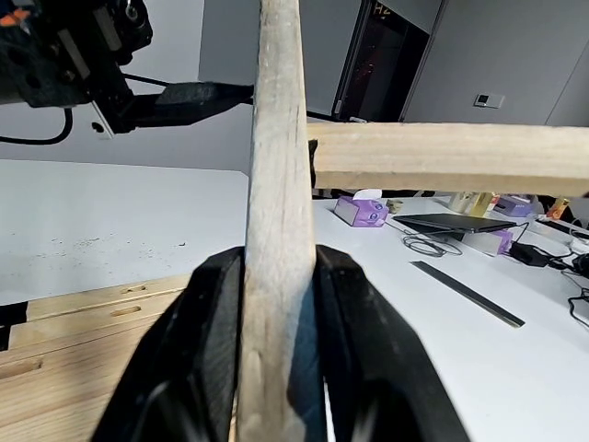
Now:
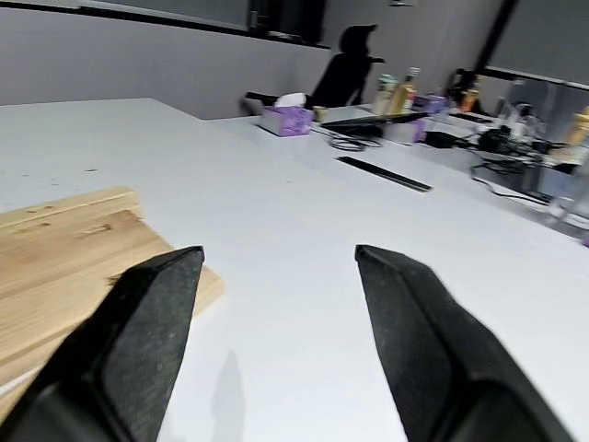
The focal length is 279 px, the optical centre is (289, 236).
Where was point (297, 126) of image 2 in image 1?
[371, 219]
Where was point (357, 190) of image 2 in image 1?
[434, 309]
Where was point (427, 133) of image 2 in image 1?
[513, 244]
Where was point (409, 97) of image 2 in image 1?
[492, 201]
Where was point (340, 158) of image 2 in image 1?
[414, 263]
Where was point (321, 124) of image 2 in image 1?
[395, 217]
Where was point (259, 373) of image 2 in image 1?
out of view
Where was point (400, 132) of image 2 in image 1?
[484, 241]
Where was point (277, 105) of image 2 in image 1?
[354, 198]
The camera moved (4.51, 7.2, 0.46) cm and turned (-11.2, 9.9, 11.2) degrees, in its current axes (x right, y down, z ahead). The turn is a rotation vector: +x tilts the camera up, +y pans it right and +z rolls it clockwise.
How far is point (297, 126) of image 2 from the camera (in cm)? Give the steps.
Same point in image 1: (371, 219)
Lens distortion: small
Without the rotation = (371, 219) rotated by (11.2, -9.9, -11.2) degrees = (313, 153)
Parallax in y = 153 - 126 = 27 px
Pixels from centre = 153 - 236 = -83 px
Depth = (focal length * move down - pixels from centre * move ahead) / parallax = (279 * 7.2 - (-83) * 0.46) / 27 = (2008.8 - (-38.18)) / 27 = 2046.98 / 27 = 75.8 cm
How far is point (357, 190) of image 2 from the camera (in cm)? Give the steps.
Same point in image 1: (434, 309)
Lens distortion: small
Without the rotation = (434, 309) rotated by (11.2, -9.9, -11.2) degrees = (380, 228)
Parallax in y = 228 - 190 = 38 px
Pixels from centre = 228 - 236 = -8 px
Depth = (focal length * move down - pixels from centre * move ahead) / parallax = (279 * 7.2 - (-8) * 0.46) / 38 = (2008.8 - (-3.68)) / 38 = 2012.48 / 38 = 53.0 cm
